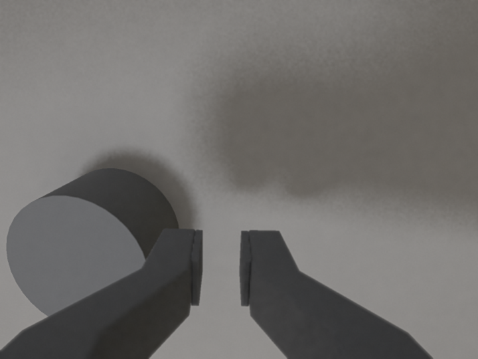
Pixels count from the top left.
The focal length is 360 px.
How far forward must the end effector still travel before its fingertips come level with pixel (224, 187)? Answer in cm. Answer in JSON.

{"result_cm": 4}

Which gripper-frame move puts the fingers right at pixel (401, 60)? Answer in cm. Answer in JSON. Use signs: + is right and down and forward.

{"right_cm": 6, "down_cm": -5, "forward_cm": 3}

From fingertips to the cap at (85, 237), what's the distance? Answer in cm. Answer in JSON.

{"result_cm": 5}

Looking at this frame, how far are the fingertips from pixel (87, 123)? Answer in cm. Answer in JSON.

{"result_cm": 8}

